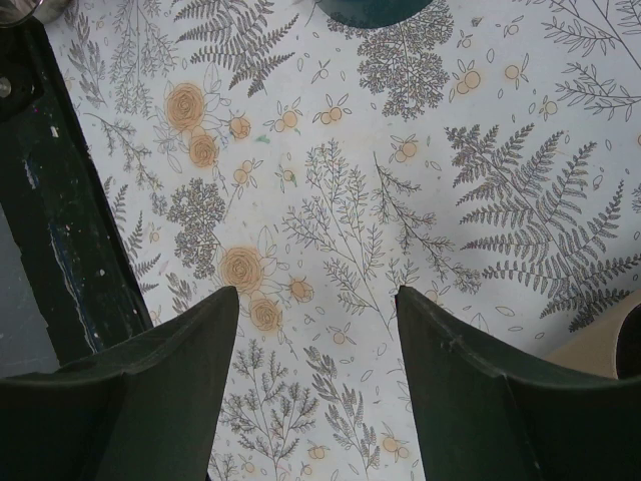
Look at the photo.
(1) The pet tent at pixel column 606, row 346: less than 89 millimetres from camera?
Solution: Nope.
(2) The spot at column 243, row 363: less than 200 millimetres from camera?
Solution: Nope.
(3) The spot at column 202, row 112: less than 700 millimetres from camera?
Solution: Yep.
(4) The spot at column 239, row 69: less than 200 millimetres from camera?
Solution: Nope.
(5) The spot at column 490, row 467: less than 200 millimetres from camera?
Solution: Yep.
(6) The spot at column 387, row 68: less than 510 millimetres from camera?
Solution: Yep.
